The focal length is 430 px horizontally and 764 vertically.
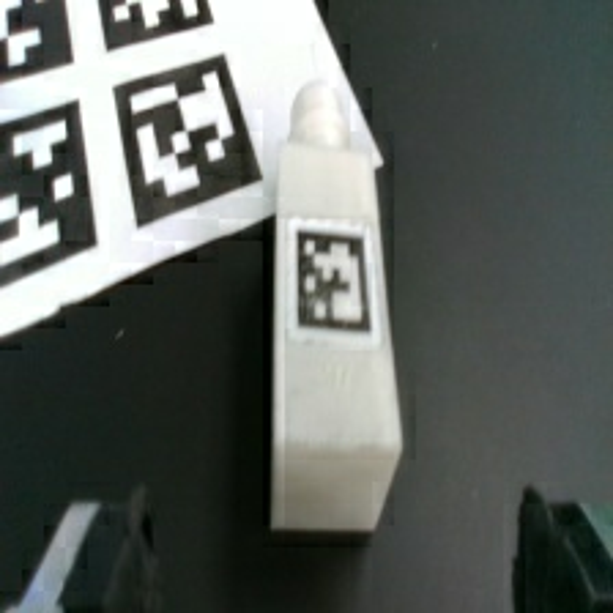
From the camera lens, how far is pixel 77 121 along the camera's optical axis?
0.557 ft

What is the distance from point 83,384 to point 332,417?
0.080m

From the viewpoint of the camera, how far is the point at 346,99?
0.633 ft

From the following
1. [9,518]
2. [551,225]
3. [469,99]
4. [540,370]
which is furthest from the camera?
[469,99]

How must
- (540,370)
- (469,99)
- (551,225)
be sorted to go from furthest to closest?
(469,99)
(551,225)
(540,370)

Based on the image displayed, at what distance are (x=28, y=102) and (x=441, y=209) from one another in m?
0.166

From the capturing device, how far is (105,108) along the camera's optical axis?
0.571 feet

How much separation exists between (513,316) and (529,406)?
0.021 meters

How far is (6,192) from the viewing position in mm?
154

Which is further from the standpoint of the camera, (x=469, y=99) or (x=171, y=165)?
(x=469, y=99)

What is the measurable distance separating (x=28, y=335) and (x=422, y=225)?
139 mm

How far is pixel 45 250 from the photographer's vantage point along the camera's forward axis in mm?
147

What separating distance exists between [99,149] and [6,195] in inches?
1.26

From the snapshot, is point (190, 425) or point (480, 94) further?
point (480, 94)

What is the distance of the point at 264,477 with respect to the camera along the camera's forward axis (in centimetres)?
12.7

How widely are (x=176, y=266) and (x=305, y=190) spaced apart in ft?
0.167

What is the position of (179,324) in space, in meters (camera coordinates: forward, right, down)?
(0.143, -0.043, 0.004)

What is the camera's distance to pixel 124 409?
13.0cm

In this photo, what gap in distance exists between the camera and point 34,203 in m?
0.153

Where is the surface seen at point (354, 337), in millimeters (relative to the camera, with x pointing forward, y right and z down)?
(112, 11, 5)

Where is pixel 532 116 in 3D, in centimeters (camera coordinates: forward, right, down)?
(20.4, 10.4, -4.9)

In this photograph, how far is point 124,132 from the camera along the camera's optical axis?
170mm

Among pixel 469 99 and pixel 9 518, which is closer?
pixel 9 518
